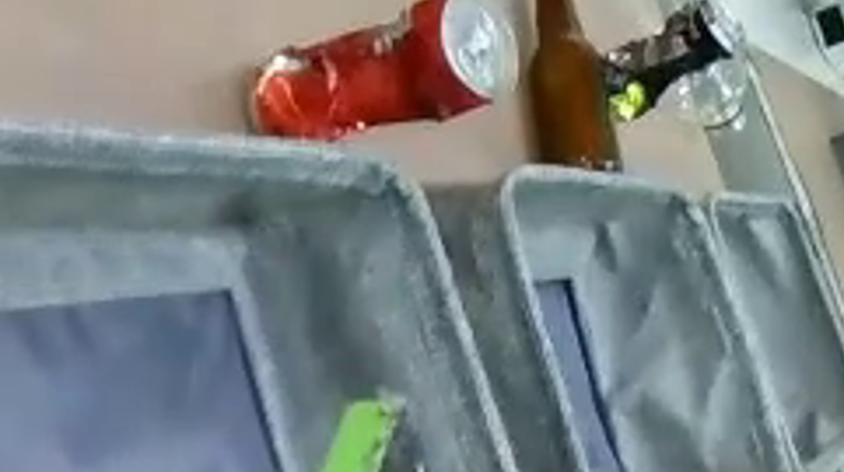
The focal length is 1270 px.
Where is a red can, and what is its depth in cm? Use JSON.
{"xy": [436, 64], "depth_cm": 53.5}
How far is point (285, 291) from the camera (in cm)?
50.5
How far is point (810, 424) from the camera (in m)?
1.067
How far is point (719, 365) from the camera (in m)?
0.781
